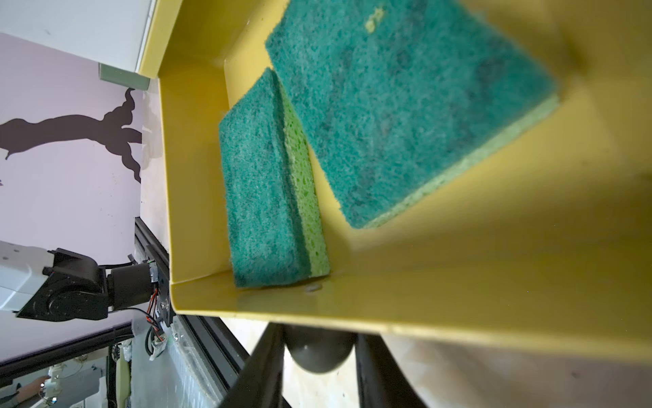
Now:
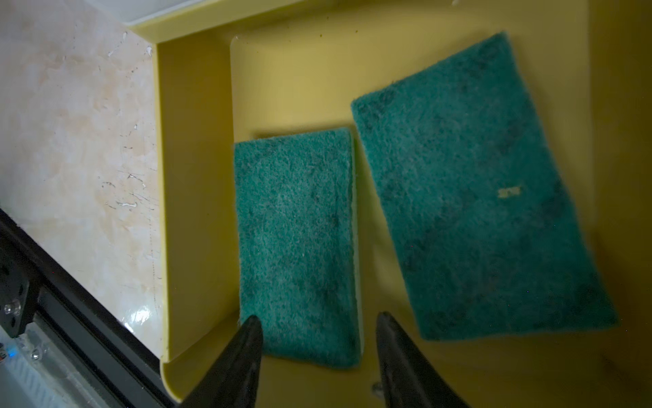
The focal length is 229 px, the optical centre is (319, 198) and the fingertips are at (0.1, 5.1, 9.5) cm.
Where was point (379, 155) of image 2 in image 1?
[285, 69]
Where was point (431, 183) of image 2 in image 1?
[320, 64]
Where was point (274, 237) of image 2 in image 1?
[241, 181]
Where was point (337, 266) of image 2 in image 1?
[275, 185]
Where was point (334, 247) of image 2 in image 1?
[272, 169]
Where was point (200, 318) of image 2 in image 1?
[203, 260]
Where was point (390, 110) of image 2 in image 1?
[286, 30]
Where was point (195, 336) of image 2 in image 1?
[197, 273]
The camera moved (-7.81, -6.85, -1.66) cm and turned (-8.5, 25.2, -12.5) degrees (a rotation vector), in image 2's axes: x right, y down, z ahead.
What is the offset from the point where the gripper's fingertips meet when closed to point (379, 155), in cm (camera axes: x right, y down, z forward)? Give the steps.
In image 1: (285, 69)
Lens distortion: small
With the camera's turn undone = (285, 69) rotated by (8.5, -25.2, 12.5) degrees = (201, -26)
Parallax in y = -26 - 155 = -181 px
Pixels from centre = -26 - 198 = -224 px
Depth = (focal length · move down - pixels from centre · move ahead) / parallax = (229 · (-6.85) - (-224) · (-1.66)) / (-181) = (-1568.65 - 371.84) / (-181) = -1940.49 / (-181) = 10.7 cm
Right of the camera = (x - centre x) · depth / focal length = (379 - 319) · 10.7 / 229 = 2.8 cm
Down from the camera = (y - centre y) · depth / focal length = (155 - 198) · 10.7 / 229 = -2.0 cm
Offset = (right, down, depth) - fingertips = (2.8, -2.0, 10.7) - (0.1, 5.1, 9.5) = (2.7, -7.1, 1.2) cm
Between the fingers? no
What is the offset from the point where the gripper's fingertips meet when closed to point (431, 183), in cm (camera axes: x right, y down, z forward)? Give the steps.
In image 1: (320, 64)
Lens distortion: small
With the camera's turn undone = (320, 64) rotated by (8.5, -25.2, 12.5) degrees = (248, -7)
Parallax in y = -7 - 183 = -190 px
Pixels from centre = -7 - 198 = -205 px
Depth = (focal length · move down - pixels from centre · move ahead) / parallax = (229 · (-6.85) - (-205) · (-1.66)) / (-190) = (-1568.65 - 340.3) / (-190) = -1908.95 / (-190) = 10.0 cm
Right of the camera = (x - centre x) · depth / focal length = (431 - 319) · 10.0 / 229 = 4.9 cm
Down from the camera = (y - centre y) · depth / focal length = (183 - 198) · 10.0 / 229 = -0.7 cm
Offset = (right, down, depth) - fingertips = (4.9, -0.7, 10.0) - (0.1, 5.1, 9.5) = (4.8, -5.8, 0.5) cm
Between the fingers? no
